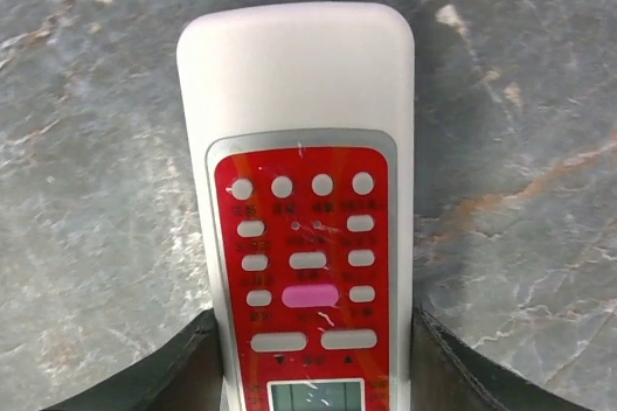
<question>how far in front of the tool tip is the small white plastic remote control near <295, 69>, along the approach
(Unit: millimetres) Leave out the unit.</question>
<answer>22</answer>
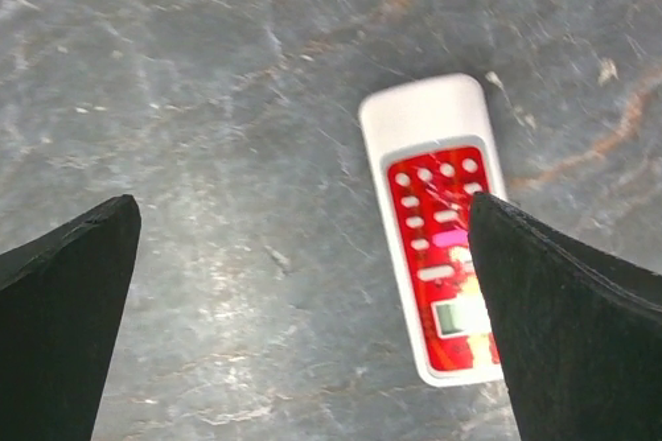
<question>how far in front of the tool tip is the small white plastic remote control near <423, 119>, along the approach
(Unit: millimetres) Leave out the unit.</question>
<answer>81</answer>
